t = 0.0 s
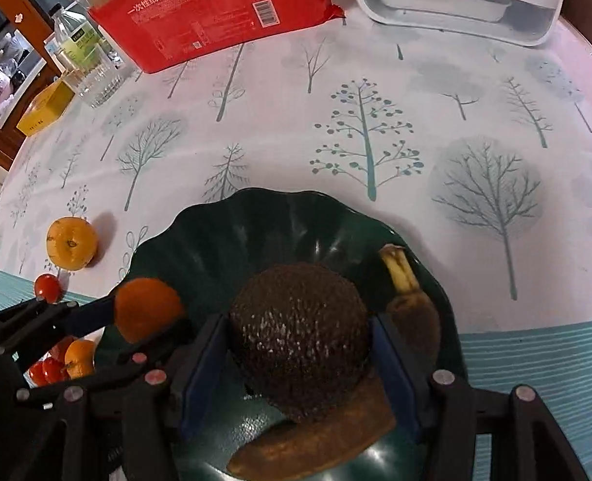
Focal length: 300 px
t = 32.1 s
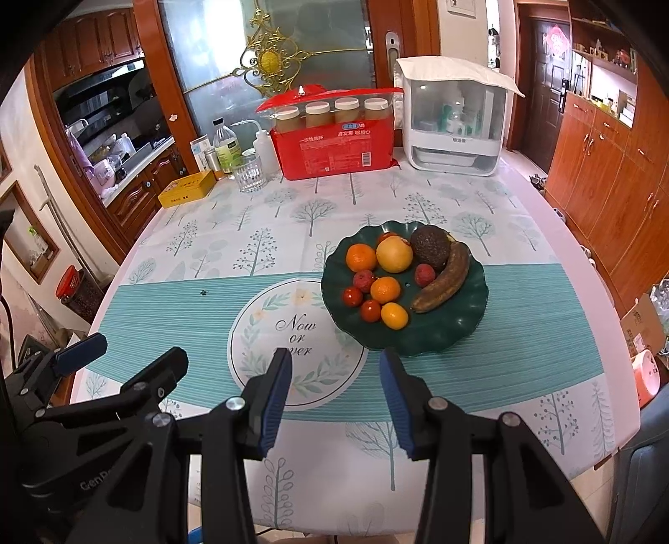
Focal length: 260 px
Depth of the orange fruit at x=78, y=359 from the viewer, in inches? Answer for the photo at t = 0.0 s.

6.7 in

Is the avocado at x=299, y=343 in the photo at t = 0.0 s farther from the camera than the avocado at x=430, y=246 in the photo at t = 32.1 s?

No

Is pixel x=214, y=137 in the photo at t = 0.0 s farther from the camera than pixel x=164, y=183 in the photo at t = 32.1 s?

No

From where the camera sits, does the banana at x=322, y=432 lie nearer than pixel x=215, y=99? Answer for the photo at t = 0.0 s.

Yes

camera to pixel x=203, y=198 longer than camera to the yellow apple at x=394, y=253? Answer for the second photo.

Yes

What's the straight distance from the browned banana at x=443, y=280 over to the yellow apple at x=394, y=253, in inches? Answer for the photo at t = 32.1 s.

3.1 in

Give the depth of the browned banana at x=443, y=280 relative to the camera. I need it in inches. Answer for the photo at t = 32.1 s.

12.8 in

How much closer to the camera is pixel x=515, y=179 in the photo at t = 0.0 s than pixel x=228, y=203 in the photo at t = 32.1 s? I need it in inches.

16.7 in

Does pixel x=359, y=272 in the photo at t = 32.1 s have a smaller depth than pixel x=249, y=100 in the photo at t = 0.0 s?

No

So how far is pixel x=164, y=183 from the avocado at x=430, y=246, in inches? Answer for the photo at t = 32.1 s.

75.9 in

